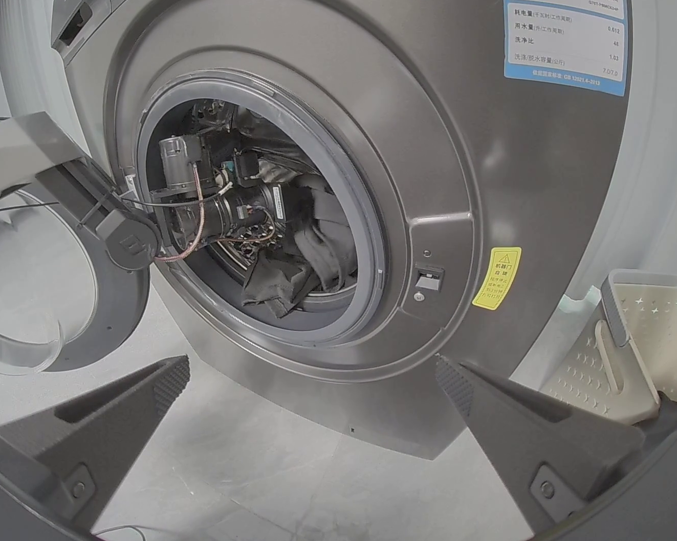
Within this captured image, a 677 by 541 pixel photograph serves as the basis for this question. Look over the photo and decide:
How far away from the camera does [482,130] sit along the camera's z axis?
118 millimetres

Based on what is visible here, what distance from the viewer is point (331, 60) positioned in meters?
0.12

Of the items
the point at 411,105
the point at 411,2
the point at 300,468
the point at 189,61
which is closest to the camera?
the point at 411,2

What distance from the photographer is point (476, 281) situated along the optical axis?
0.18 meters

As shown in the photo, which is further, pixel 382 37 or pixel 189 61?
pixel 189 61

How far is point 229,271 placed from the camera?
40.9 centimetres

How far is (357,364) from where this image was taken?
322 mm

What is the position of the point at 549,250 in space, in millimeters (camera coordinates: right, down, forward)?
(131, -8, 143)

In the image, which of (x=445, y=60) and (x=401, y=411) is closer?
(x=445, y=60)

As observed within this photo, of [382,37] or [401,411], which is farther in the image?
[401,411]

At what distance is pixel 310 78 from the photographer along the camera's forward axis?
0.14 m

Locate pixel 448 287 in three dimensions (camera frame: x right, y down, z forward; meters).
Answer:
(0.082, 0.014, 0.196)

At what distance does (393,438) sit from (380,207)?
43.0cm

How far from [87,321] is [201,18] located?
1.552 feet

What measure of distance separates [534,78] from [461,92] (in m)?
0.04

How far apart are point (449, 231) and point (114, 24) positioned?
0.35 m

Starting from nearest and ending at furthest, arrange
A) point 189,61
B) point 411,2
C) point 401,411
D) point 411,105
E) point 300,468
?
point 411,2 < point 411,105 < point 189,61 < point 401,411 < point 300,468

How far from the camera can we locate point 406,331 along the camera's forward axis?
0.25m

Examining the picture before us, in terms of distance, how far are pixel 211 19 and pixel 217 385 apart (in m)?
0.71

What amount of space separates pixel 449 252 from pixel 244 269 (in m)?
0.33

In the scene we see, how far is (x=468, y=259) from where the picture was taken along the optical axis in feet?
0.57

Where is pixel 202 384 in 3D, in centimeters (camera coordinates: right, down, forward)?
(-33.7, 30.4, 61.2)

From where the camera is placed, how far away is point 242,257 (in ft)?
1.40
